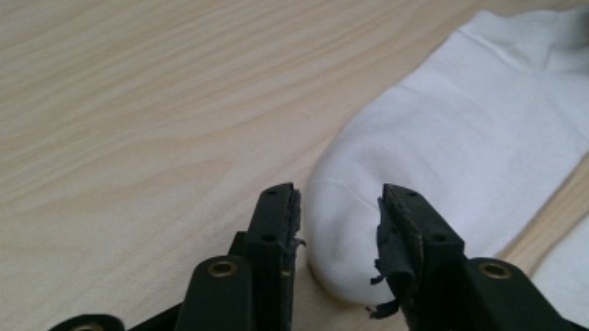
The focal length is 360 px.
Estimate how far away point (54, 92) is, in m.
0.146
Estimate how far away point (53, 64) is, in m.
0.154
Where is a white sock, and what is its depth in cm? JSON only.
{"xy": [478, 133], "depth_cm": 15.0}
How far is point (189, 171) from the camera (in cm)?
13.4
